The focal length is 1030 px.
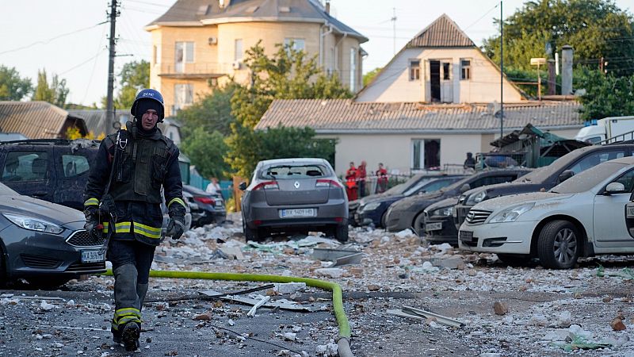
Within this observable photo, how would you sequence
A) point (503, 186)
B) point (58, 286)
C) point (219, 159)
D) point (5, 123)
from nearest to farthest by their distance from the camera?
point (58, 286) → point (503, 186) → point (5, 123) → point (219, 159)

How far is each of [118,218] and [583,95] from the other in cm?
3574

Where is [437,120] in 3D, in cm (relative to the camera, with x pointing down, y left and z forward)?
(-274, -564, 4844)

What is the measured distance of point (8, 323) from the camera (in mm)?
8383

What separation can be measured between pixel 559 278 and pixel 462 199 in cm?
500

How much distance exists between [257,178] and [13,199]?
8.39 meters

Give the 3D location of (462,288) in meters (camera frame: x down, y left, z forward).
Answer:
(1.28, -1.69, 11.98)

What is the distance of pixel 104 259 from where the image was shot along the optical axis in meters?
10.9

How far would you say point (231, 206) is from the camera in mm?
50562

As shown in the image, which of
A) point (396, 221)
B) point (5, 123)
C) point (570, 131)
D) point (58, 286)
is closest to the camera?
point (58, 286)

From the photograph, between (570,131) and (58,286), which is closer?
(58,286)

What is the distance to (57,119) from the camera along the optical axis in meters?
58.3

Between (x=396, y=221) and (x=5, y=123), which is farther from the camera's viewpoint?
(x=5, y=123)

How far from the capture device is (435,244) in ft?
61.3

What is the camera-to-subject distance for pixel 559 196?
1400cm

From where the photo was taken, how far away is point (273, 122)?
5041 cm

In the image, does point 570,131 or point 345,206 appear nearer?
point 345,206

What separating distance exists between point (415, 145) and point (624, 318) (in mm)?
39473

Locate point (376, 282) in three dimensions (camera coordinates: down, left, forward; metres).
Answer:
(1.29, -0.73, 12.77)

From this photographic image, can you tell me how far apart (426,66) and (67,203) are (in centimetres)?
4112

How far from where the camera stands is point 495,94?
5266 centimetres

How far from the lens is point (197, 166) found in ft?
225

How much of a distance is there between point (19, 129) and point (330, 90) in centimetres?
1856
